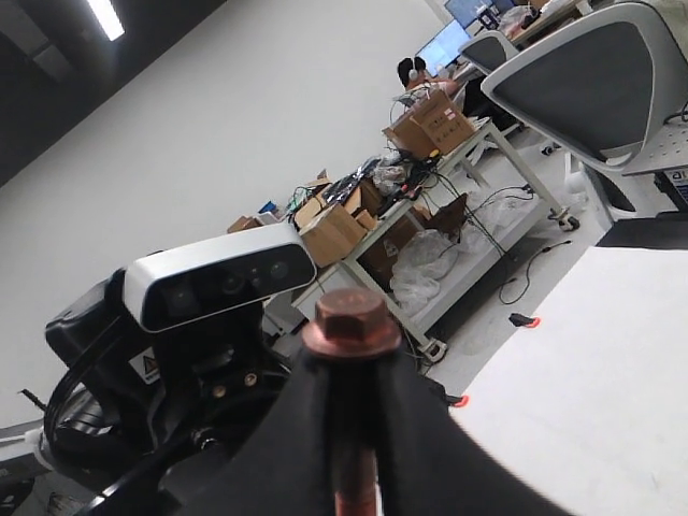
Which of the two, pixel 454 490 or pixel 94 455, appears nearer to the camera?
pixel 454 490

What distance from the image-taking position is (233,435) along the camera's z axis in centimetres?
22.6

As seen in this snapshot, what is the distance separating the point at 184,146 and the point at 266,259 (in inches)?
142.10

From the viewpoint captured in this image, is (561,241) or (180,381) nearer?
(180,381)

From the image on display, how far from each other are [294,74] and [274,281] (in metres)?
3.80

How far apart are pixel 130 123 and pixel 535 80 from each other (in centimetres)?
300.4

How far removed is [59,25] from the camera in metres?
3.40

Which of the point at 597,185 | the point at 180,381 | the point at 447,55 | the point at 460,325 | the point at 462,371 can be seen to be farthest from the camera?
the point at 447,55

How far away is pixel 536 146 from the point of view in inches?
139.68

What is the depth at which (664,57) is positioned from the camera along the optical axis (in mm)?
1058

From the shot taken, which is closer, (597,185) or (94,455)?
(94,455)

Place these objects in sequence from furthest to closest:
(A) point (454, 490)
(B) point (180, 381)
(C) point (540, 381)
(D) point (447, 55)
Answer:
1. (D) point (447, 55)
2. (C) point (540, 381)
3. (B) point (180, 381)
4. (A) point (454, 490)

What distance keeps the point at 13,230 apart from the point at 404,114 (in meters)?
2.61

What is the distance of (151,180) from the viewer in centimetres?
356.7

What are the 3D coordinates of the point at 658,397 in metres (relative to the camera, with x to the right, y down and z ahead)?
(0.306, 0.160, 0.523)

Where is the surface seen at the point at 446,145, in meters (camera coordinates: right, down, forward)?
(0.456, -0.414, 2.431)

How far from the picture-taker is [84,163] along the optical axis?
3473 mm

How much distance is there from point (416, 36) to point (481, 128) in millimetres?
2010

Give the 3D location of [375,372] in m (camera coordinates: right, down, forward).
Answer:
(0.006, 0.027, 0.105)

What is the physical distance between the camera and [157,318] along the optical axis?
0.22 meters

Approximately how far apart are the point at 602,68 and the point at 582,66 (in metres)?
0.04

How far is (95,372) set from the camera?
9.70 inches

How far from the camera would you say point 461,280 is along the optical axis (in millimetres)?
2437
